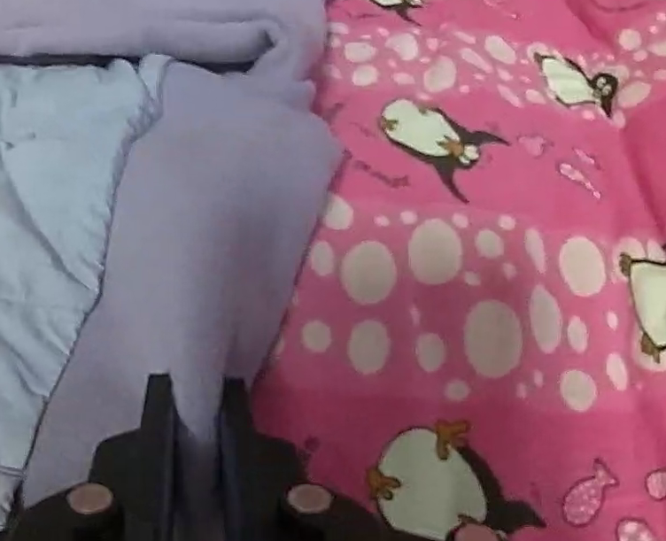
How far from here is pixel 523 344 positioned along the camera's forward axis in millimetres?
158

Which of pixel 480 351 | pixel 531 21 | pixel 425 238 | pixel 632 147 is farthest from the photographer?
pixel 531 21

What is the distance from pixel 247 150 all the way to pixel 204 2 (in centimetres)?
8.3

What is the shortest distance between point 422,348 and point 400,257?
0.102ft

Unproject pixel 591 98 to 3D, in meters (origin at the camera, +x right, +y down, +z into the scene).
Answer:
(0.135, -0.082, 0.243)

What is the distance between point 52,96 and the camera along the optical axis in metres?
0.179

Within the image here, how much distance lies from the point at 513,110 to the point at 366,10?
10.8cm

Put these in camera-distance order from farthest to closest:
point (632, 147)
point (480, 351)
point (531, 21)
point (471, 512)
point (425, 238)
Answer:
point (531, 21), point (632, 147), point (425, 238), point (480, 351), point (471, 512)

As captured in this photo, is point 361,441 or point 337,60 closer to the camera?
point 361,441

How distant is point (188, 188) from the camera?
15.6 cm

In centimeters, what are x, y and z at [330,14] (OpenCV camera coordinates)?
(0.5, -13.7, 27.3)

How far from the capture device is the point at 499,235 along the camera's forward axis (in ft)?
0.584

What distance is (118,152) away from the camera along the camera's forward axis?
16.6 cm

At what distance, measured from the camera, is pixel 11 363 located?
4.83 inches

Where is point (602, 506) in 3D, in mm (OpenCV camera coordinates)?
(81, 65, 131)

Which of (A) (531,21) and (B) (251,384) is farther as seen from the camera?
(A) (531,21)

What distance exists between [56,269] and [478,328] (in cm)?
12.5

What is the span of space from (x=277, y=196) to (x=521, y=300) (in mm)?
83

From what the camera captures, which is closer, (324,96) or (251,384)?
(251,384)

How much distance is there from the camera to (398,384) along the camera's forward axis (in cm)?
14.8

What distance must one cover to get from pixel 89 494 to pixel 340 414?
80mm

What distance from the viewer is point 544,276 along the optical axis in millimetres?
172

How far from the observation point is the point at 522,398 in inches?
5.85
